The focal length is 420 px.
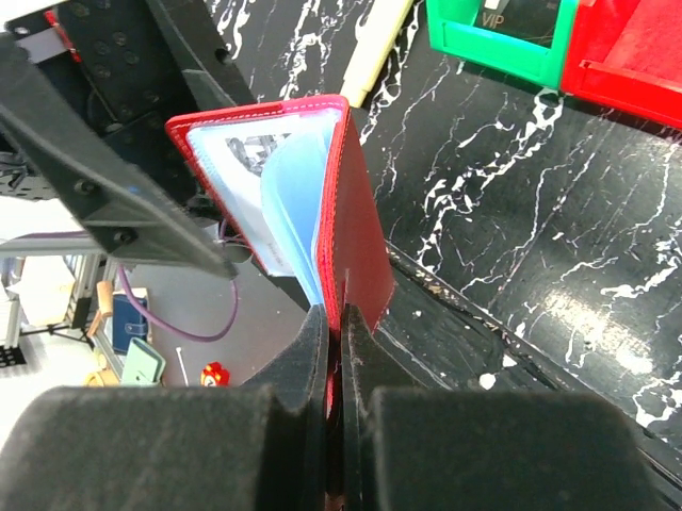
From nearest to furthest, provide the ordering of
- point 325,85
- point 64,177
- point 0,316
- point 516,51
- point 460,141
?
point 64,177
point 516,51
point 460,141
point 325,85
point 0,316

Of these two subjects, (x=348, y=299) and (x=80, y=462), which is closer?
(x=80, y=462)

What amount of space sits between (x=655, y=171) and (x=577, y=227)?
6.3 cm

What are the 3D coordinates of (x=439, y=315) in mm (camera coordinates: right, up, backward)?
(97, -55, -414)

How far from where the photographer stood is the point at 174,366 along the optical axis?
2.385ft

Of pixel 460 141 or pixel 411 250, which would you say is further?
pixel 411 250

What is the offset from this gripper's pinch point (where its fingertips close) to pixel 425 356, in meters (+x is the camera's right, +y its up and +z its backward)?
(0.087, -0.078, -0.275)

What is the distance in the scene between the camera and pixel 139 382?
29.20 inches

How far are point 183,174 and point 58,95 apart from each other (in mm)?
69

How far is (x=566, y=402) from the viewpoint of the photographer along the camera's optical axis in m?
0.033

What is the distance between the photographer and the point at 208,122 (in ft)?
0.525

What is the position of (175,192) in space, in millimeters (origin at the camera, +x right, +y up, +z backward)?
(-88, 36, -220)

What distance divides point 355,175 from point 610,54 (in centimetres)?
27.8

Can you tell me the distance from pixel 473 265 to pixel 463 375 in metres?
0.107

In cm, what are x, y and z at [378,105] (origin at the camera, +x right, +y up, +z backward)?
(3.9, 16.3, -44.2)

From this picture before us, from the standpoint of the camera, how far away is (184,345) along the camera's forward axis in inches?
27.72

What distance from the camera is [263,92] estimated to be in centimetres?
55.3

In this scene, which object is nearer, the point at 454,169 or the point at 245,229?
the point at 245,229

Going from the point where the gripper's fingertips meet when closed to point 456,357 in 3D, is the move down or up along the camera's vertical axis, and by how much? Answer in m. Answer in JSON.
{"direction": "down", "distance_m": 0.075}

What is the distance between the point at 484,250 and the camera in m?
0.380

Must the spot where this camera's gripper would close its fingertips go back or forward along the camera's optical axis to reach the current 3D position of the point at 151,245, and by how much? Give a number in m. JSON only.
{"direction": "forward", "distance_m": 0.049}

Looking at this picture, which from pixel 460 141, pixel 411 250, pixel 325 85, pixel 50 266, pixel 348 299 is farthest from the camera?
pixel 50 266

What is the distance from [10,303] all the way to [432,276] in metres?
1.243

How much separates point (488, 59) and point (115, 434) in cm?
37.6

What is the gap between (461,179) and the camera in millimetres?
390

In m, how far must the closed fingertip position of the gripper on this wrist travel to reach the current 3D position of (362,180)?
0.051

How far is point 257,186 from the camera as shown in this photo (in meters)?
0.175
